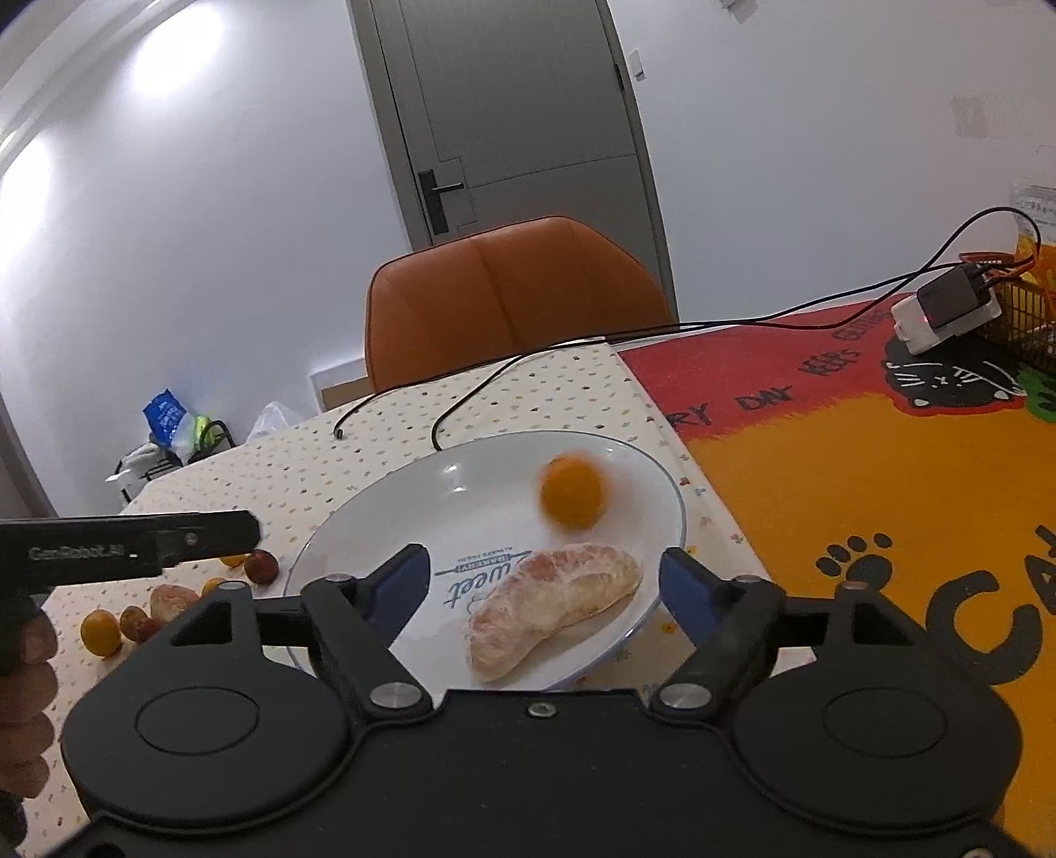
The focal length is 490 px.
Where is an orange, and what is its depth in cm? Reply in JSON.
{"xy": [573, 492], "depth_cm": 25.0}
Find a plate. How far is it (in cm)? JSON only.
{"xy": [370, 528], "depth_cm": 28.8}
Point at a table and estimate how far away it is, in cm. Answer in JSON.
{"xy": [542, 390], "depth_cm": 48.8}
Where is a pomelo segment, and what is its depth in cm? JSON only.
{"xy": [555, 598], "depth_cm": 21.0}
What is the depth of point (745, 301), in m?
1.233
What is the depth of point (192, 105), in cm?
120.8
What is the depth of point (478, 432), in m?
0.432
